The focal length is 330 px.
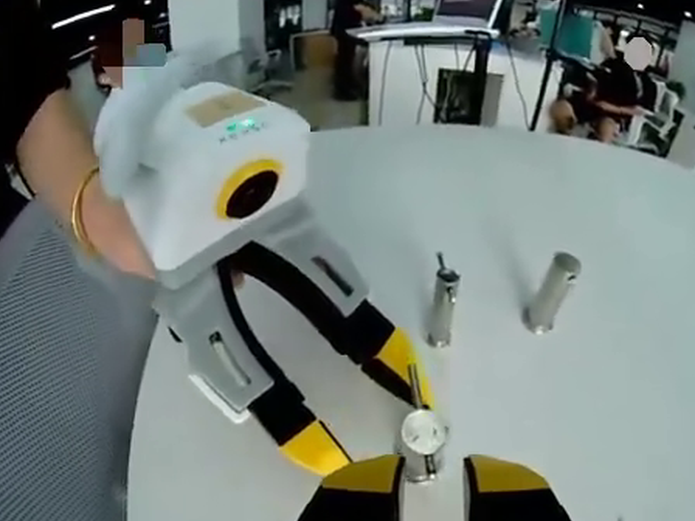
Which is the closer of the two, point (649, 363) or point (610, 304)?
point (649, 363)

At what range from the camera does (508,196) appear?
1.122 feet

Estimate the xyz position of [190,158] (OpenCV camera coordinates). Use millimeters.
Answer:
(-47, -31, 86)

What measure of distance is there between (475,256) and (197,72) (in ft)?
10.859

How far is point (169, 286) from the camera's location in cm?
12.0

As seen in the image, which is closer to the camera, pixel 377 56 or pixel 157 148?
pixel 157 148

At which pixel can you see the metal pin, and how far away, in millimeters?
[421,438], 111 millimeters

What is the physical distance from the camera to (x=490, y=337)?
0.692 ft

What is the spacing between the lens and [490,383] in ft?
0.607

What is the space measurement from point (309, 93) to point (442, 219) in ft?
11.873

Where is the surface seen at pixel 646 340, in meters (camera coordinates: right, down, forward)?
(0.244, 0.058, 0.182)

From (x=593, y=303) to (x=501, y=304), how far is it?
8.8 centimetres

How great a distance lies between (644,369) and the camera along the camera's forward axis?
16.4 centimetres

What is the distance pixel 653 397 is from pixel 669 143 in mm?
3584

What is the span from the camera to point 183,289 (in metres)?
0.131

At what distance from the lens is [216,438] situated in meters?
0.181

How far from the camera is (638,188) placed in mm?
368
